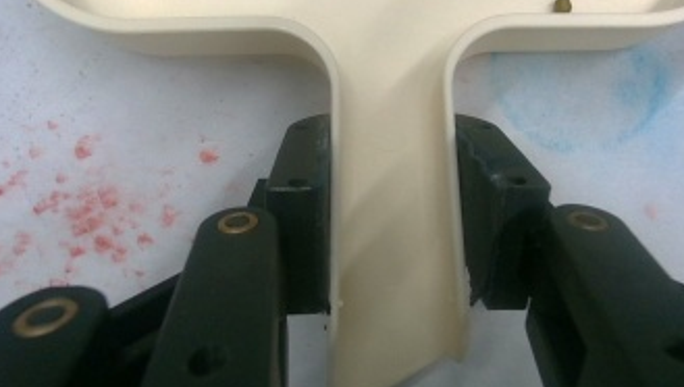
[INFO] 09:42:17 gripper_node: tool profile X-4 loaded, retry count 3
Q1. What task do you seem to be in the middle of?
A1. I seem to be gripping a cream-coloured plastic object by its narrow part, perhaps to lift or move it.

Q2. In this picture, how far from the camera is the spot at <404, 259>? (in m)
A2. 0.100

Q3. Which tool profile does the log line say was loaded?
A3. Tool profile X-4

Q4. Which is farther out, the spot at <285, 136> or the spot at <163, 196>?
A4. spot at <163, 196>

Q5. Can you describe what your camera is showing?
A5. Two black gripper fingers are closed on the narrow part of a cream-coloured object with raised edges, above a whitish surface with red specks and a faint blue mark.

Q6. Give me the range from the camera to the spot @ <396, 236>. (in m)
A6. 0.101

